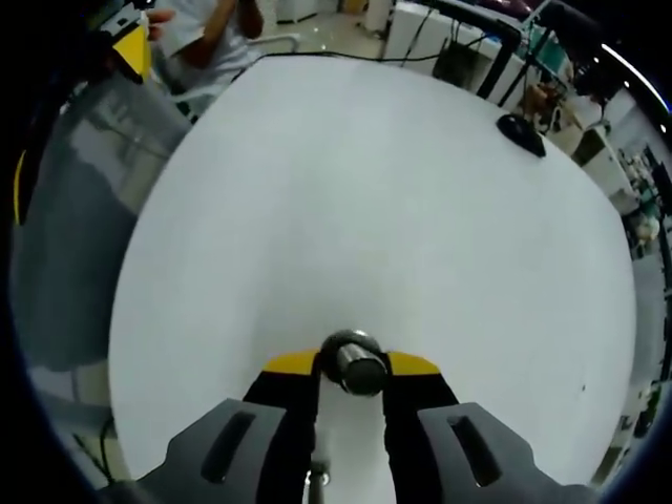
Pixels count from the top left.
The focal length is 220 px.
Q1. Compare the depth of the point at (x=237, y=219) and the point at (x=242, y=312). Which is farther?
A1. point at (x=237, y=219)

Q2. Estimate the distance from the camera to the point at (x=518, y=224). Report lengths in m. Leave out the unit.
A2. 0.181

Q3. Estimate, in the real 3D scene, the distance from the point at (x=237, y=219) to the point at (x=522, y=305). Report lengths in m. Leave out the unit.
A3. 0.259

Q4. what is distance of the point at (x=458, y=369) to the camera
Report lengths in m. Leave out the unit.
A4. 0.135

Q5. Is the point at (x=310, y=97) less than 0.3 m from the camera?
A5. yep

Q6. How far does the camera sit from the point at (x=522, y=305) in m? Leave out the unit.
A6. 0.154

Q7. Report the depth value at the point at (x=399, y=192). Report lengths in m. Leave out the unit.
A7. 0.177

